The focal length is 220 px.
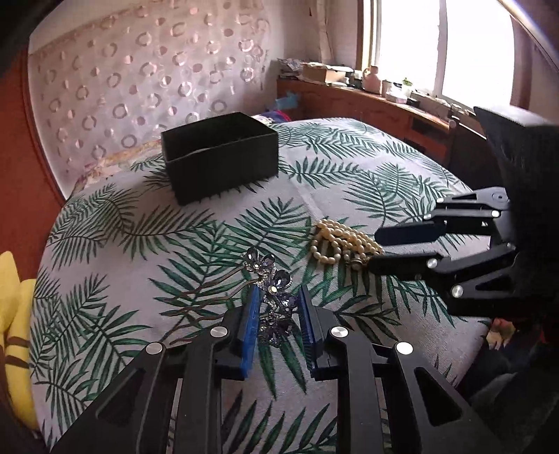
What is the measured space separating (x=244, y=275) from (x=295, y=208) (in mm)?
91

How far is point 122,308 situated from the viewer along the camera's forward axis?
13.6cm

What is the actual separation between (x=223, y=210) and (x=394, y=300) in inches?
7.11

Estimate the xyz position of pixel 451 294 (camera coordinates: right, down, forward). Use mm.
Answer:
(83, 27, 76)

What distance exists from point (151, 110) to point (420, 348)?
7.220 ft

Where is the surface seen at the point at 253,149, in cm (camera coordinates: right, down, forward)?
(-2.8, -9.6, 22.0)

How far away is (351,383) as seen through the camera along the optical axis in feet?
0.170

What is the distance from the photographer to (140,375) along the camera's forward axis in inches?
2.04

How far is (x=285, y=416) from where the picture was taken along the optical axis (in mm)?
94

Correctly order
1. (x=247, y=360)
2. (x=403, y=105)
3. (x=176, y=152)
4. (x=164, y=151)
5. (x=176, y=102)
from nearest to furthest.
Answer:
(x=247, y=360) → (x=164, y=151) → (x=176, y=152) → (x=403, y=105) → (x=176, y=102)

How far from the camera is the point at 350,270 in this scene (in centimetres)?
16.6

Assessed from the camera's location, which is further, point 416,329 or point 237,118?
point 237,118

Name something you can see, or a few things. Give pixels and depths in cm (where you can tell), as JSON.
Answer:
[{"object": "black box", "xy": [219, 153], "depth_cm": 20.3}, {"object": "table", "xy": [104, 265], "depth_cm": 16.5}, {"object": "yellow cushion", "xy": [11, 313]}, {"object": "pearl strand", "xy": [335, 240]}, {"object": "hair pin", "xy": [273, 290], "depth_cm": 12.7}]

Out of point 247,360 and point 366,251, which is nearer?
point 247,360

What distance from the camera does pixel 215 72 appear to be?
1.503 meters

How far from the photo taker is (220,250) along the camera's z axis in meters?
0.180

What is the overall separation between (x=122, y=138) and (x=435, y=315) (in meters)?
2.264

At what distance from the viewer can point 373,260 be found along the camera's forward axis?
0.138 meters
